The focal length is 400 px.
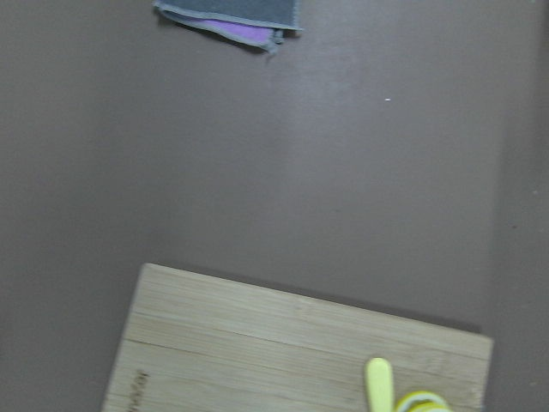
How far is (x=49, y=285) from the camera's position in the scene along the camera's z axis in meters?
0.340

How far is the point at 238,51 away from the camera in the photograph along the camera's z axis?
0.380m

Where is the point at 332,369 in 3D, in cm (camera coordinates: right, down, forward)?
(5.0, 14.4, 34.6)

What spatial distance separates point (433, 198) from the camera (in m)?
0.392

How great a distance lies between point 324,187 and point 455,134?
14.8cm

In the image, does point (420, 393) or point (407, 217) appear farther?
point (407, 217)

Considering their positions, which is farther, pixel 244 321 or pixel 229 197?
pixel 229 197

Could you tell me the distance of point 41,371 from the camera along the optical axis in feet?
1.092

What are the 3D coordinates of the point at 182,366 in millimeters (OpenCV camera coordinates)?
(-78, 135, 331)

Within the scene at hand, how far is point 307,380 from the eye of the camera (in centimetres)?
34.3

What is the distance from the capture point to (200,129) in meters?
0.369

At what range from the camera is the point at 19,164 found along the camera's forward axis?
345 millimetres

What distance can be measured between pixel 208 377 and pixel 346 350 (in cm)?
12.1

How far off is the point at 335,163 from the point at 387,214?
7.0cm

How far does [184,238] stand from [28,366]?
0.166m

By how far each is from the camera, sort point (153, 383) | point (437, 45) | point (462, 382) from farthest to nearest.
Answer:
point (437, 45)
point (462, 382)
point (153, 383)

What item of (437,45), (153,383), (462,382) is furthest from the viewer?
(437,45)

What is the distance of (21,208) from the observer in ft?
1.124

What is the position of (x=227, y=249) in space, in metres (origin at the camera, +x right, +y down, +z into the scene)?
(-0.044, 0.041, 0.362)

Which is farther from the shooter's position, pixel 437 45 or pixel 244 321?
pixel 437 45

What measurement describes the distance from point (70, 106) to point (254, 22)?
0.185 m

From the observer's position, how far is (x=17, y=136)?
34.7 cm

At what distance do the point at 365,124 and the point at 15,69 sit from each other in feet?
1.067
